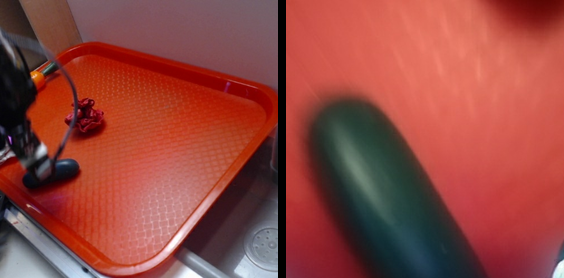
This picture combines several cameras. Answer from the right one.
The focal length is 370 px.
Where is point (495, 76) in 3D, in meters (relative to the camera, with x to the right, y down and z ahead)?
(0.022, -0.019, 0.114)

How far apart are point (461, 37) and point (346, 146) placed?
0.164 feet

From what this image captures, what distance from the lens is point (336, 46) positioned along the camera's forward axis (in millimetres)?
113

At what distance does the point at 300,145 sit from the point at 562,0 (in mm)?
93

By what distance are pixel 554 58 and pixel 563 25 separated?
0.037 ft

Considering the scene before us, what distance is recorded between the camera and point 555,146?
0.373 feet

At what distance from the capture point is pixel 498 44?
0.114 m

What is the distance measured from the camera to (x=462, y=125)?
4.44 inches

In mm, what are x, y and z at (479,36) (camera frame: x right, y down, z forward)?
(17, -32, 114)

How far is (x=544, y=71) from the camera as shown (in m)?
0.114

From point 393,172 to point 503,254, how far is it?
0.044 metres

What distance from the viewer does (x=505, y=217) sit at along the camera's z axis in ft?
0.369

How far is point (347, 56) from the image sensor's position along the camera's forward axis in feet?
0.371

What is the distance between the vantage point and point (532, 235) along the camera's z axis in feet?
0.369

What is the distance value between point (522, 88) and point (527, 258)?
0.051 meters

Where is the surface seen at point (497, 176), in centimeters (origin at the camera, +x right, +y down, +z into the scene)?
(2.2, 1.1, 11.3)

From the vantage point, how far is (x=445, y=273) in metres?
0.094
